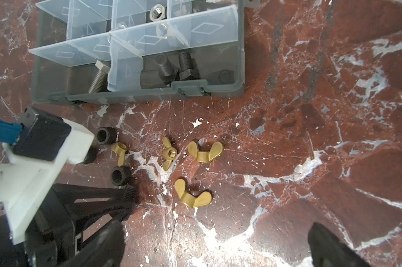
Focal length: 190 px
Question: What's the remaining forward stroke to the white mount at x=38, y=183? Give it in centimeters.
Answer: 4.4

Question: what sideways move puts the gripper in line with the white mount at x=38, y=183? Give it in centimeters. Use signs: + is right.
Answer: -12.7

